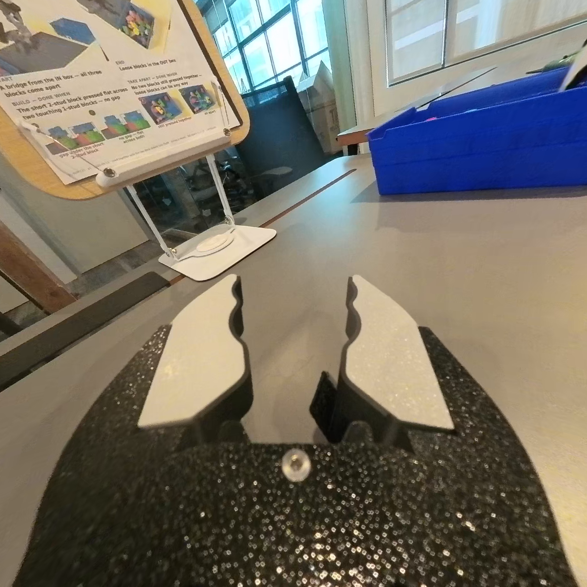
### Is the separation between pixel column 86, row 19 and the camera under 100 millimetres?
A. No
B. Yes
A. No

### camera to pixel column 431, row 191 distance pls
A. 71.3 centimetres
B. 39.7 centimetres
B. 39.7 centimetres

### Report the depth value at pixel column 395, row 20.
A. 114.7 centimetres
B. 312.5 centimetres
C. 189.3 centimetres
B. 312.5 centimetres

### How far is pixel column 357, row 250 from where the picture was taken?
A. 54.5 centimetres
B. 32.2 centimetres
B. 32.2 centimetres

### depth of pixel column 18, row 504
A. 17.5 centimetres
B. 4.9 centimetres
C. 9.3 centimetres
A. 17.5 centimetres

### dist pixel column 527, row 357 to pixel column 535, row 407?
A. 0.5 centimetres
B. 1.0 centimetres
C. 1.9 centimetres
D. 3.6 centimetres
D. 3.6 centimetres

